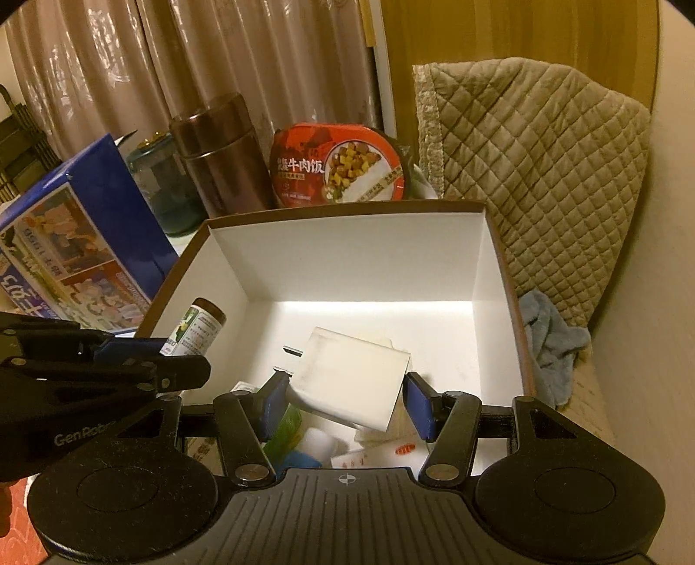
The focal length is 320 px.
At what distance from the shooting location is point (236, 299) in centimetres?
32.8

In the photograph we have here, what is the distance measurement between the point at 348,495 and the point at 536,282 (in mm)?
604

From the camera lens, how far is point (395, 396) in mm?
125

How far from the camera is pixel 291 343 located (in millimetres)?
313

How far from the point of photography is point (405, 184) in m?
0.349

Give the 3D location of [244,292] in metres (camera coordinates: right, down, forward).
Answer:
(-0.111, -0.009, 0.345)

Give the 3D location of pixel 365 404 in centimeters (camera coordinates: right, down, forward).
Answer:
(0.7, 4.1, 12.4)

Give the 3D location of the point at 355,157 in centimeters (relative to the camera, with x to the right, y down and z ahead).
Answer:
(1.1, -17.0, 36.0)

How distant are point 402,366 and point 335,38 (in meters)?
1.320

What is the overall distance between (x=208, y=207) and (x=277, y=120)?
963 mm

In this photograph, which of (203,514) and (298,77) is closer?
(203,514)

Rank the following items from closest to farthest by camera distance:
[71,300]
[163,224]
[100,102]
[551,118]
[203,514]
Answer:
[203,514] → [71,300] → [551,118] → [163,224] → [100,102]

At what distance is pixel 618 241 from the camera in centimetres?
43.4

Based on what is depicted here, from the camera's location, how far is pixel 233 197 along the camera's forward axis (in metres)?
0.411

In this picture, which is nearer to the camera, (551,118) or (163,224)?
(551,118)

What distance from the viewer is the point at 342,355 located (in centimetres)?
13.7

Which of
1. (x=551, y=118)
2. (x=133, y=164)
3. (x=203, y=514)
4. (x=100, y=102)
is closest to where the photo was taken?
(x=203, y=514)

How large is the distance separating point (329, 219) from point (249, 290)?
0.134 meters

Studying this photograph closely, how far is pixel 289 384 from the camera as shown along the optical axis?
131 millimetres

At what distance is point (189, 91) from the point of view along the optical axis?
1.028 meters

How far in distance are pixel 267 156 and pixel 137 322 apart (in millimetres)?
291

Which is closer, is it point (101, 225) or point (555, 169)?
point (101, 225)

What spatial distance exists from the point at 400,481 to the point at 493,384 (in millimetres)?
179
